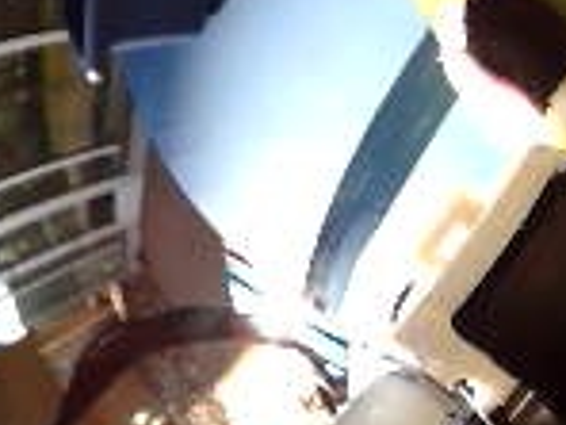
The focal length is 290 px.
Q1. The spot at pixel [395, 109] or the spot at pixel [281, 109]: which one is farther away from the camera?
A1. spot at pixel [281, 109]

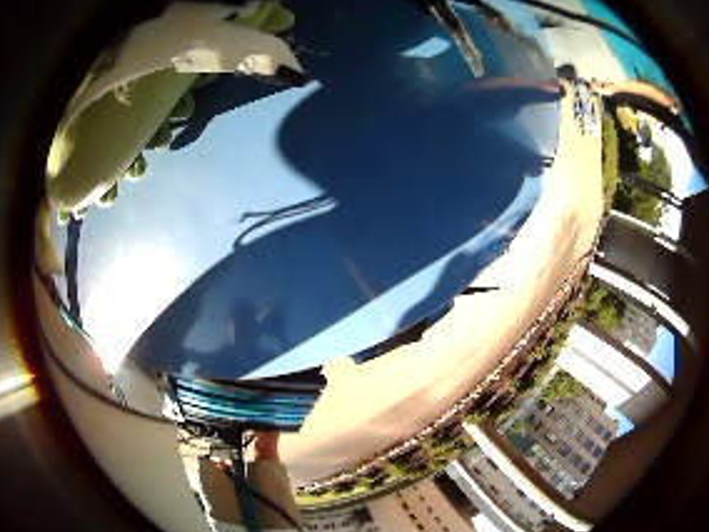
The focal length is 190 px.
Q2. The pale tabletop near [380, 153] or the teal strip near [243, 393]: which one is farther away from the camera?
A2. teal strip

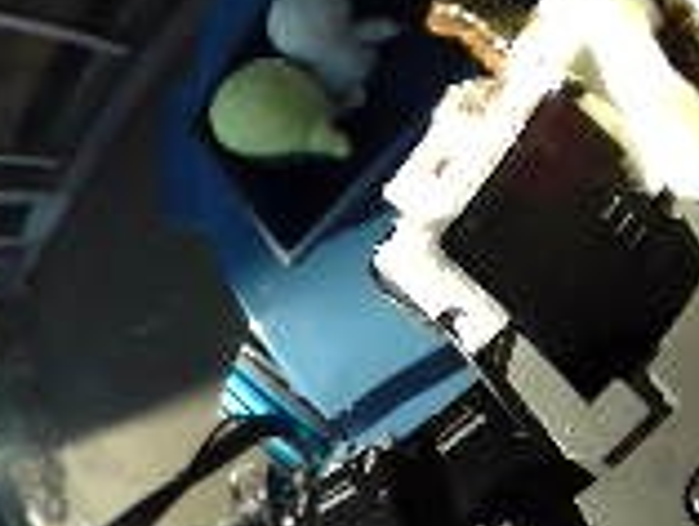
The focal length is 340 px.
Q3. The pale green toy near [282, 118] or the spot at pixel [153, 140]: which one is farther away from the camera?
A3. spot at pixel [153, 140]

